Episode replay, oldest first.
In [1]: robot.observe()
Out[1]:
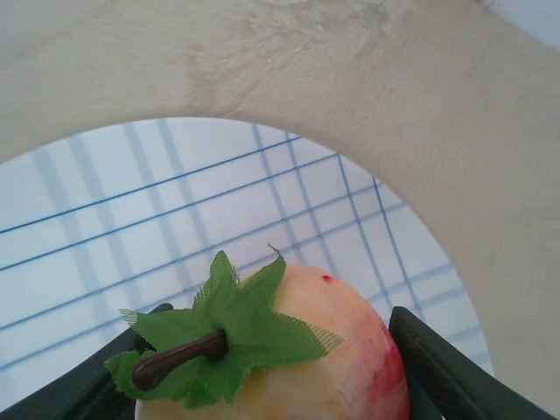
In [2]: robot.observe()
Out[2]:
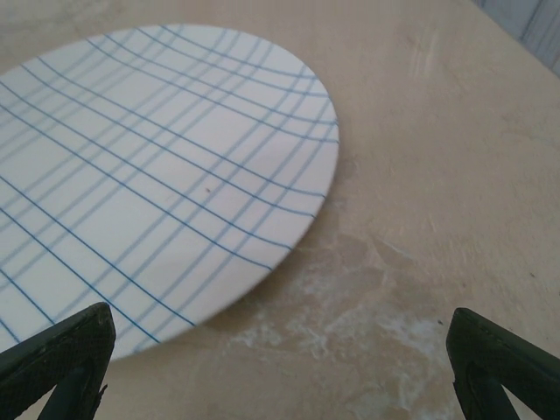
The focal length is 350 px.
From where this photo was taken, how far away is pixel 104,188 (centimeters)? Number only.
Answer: 18.7
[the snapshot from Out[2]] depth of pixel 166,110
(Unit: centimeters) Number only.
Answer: 22.2
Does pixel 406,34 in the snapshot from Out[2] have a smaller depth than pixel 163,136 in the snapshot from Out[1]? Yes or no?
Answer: no
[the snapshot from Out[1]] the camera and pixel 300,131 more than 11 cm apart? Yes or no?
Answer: yes
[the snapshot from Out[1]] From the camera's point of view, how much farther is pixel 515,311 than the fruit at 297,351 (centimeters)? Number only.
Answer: 11.7
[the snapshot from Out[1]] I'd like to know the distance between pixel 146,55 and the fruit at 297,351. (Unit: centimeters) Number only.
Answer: 14.5
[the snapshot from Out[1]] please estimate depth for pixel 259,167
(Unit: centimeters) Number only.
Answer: 14.9
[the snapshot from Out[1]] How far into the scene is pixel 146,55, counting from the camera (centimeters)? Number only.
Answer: 15.3
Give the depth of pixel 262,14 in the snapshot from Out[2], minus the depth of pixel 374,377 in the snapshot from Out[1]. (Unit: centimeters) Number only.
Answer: 22.8
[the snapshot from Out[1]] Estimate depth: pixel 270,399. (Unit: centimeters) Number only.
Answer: 6.2
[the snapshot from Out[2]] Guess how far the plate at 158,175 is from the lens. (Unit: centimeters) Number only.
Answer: 19.0
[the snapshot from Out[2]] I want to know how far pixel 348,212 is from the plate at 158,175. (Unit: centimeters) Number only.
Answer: 10.5
